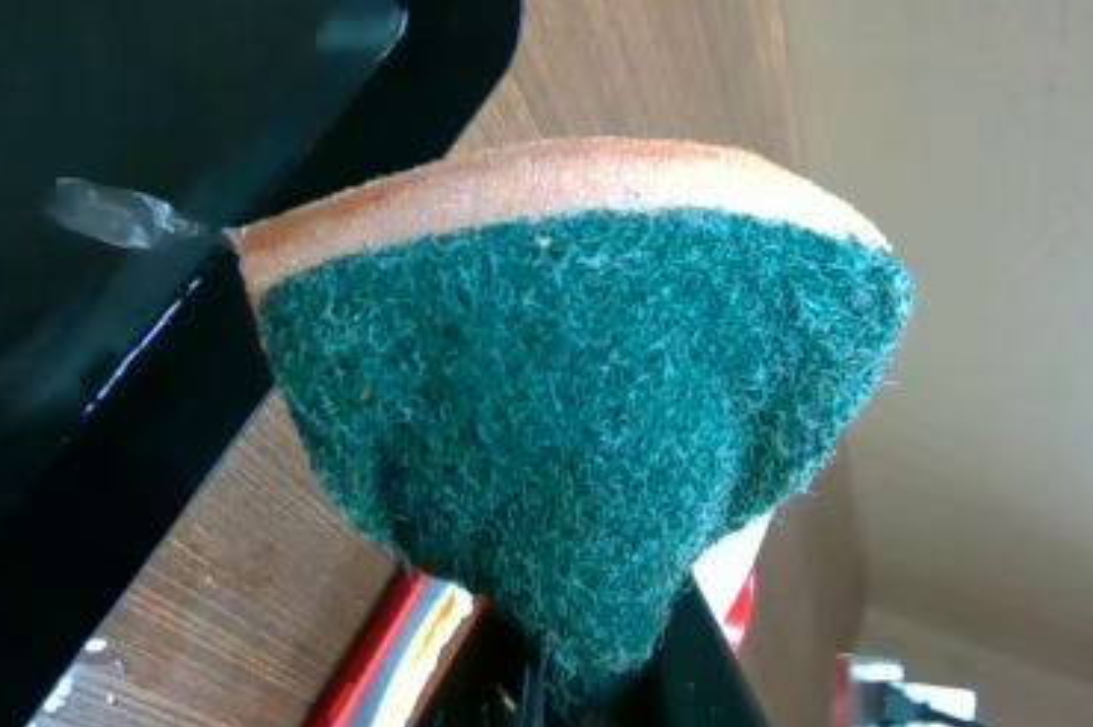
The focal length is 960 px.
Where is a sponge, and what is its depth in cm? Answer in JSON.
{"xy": [583, 323], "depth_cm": 7.4}
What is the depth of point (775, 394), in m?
0.081
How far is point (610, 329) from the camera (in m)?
0.074
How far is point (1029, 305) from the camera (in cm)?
66.5
